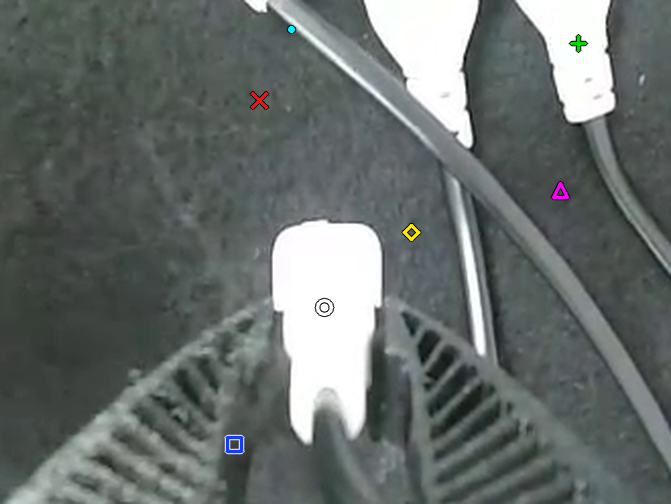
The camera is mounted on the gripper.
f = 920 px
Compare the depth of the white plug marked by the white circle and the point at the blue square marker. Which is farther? The white plug marked by the white circle.
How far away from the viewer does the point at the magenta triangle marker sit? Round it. Approx. 7 inches.
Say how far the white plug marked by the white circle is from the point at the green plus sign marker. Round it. Approx. 3 inches.
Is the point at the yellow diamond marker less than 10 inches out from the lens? Yes.
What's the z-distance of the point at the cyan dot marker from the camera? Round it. Approx. 7 inches.
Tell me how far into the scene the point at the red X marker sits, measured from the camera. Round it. Approx. 7 inches.
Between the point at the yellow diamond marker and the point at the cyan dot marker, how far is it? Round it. Approx. 2 inches.
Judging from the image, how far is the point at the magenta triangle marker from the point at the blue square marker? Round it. Approx. 4 inches.
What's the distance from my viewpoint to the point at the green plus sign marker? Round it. Approx. 6 inches.
